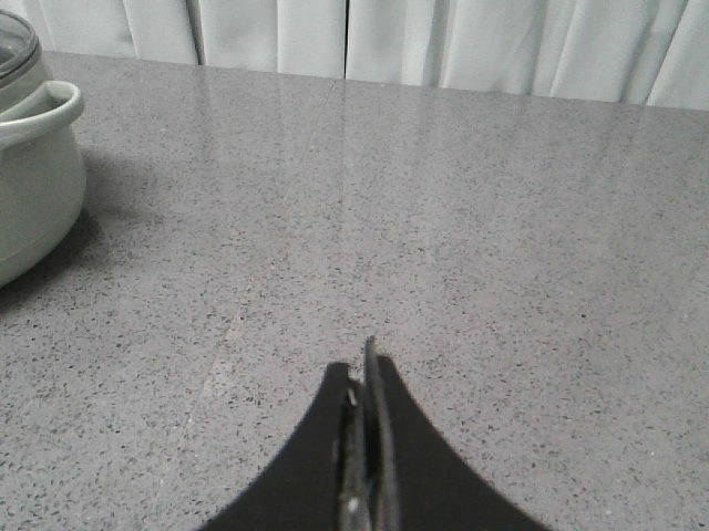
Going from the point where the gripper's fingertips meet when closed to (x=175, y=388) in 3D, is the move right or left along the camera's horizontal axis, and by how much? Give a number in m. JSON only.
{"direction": "left", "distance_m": 0.104}

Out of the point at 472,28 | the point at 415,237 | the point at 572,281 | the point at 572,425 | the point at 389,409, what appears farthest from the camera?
the point at 472,28

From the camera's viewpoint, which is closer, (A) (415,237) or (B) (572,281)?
(B) (572,281)

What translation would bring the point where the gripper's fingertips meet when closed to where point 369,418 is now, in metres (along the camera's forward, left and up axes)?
(-0.023, 0.000, 0.004)

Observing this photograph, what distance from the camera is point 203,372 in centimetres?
32.6

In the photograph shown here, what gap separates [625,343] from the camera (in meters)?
0.360

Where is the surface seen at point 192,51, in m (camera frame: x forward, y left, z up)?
(0.730, 0.211, 0.268)

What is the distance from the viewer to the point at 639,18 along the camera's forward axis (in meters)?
0.637

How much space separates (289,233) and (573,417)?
0.243m

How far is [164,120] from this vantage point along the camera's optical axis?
60.0cm

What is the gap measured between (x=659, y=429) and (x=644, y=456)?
0.023m

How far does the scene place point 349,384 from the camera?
3.95 inches

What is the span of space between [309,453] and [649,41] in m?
0.734

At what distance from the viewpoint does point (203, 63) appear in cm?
74.4

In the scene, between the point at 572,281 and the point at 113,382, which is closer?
the point at 113,382

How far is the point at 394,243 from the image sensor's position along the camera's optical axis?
1.431 ft

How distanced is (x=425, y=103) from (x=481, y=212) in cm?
24.2

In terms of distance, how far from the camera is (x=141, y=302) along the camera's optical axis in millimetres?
370

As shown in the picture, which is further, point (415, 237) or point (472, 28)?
point (472, 28)

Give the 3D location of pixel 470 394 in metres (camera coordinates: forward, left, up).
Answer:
(0.322, -0.070, -0.083)

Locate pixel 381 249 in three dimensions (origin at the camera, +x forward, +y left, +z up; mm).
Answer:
(430, -24, 3)

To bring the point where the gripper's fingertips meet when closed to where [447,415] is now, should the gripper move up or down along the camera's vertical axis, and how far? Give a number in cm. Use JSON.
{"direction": "down", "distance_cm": 6.0}

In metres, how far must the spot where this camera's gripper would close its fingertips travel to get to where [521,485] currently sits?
0.201

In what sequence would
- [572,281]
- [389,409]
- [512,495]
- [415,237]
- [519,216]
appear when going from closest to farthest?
[389,409] < [512,495] < [572,281] < [415,237] < [519,216]

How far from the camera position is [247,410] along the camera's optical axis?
30.6cm

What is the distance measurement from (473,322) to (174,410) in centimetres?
19.6

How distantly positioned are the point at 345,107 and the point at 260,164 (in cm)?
16.8
